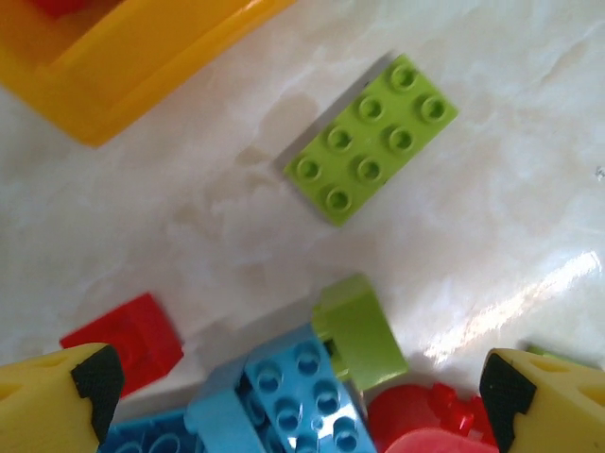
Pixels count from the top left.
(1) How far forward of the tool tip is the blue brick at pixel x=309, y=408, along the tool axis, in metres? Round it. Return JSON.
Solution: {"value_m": 0.03}
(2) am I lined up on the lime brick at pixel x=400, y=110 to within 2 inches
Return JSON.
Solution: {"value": false}
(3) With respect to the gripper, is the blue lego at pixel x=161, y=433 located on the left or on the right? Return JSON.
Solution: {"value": "left"}
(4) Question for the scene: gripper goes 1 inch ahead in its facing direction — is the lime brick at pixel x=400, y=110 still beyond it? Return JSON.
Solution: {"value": true}
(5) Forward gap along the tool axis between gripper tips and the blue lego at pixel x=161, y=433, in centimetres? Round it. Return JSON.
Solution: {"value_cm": 3}
